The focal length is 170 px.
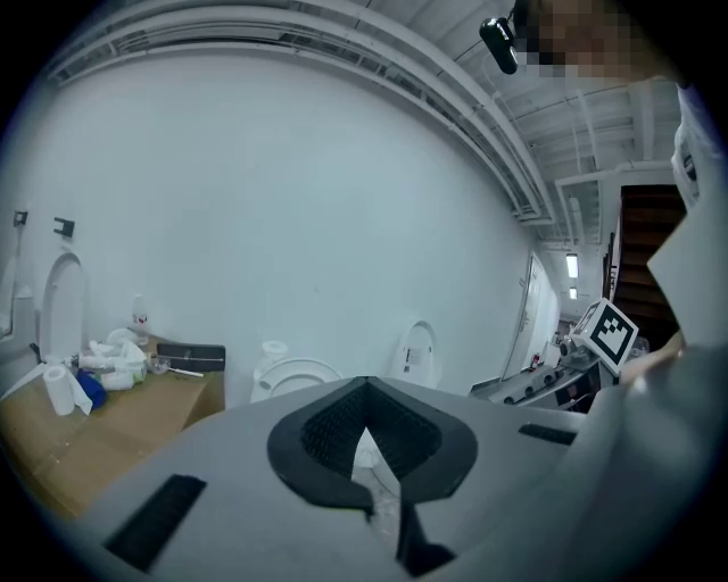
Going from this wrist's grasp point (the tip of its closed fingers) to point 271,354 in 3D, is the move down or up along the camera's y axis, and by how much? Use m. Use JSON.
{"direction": "down", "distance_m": 0.160}

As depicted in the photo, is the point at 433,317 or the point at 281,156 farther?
the point at 433,317

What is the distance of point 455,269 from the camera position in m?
1.23

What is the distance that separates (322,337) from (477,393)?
1.99m

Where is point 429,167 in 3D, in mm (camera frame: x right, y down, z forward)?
(478, -910, 1042)

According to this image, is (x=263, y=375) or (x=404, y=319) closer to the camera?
(x=263, y=375)

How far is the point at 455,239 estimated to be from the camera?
3.954ft

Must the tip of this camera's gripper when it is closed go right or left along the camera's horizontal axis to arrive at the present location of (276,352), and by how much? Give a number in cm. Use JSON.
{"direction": "left", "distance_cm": 30.9}

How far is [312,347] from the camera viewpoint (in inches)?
33.03

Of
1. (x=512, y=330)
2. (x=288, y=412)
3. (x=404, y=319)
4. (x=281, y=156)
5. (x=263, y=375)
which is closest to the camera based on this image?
(x=288, y=412)

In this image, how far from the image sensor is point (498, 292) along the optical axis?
160.5 cm

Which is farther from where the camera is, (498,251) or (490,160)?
(498,251)

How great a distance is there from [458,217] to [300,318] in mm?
1356

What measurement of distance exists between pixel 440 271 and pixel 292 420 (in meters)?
1.26

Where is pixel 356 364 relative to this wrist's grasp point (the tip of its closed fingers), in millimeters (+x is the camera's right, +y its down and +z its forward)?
(-49, 366, 844)

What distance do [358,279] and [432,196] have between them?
81.9 centimetres

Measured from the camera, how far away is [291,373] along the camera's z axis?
0.53 meters

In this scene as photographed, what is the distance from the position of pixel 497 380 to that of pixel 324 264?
109.19 inches

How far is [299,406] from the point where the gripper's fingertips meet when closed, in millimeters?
55

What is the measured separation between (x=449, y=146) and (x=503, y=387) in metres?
2.98

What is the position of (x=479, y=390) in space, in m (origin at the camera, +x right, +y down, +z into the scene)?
(1.432, 1.217, 1.717)

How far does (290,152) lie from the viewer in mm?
685

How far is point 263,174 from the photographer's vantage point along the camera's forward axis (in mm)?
652

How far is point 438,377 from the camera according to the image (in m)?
1.05

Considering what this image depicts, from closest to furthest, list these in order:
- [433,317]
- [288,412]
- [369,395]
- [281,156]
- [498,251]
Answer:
[288,412], [369,395], [281,156], [433,317], [498,251]

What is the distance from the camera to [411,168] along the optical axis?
0.98 metres

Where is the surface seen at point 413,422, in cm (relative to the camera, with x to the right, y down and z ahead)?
(2.3, 5.9, 6.5)
